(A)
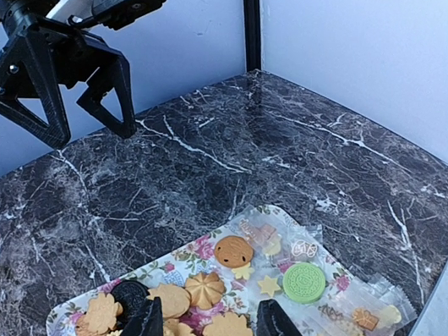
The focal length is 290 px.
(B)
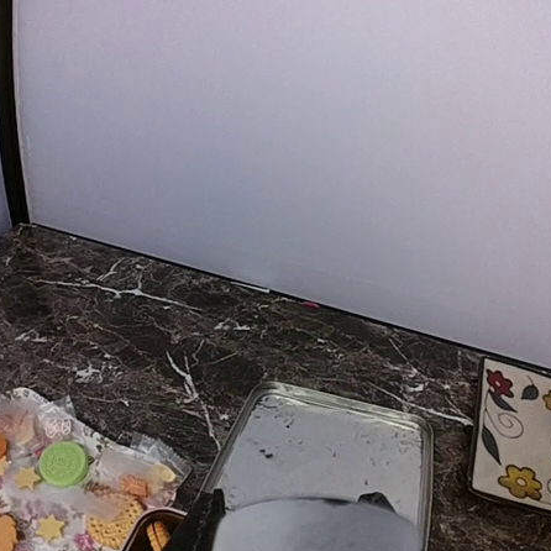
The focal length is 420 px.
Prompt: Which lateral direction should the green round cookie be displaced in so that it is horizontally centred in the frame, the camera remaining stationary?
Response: Right.

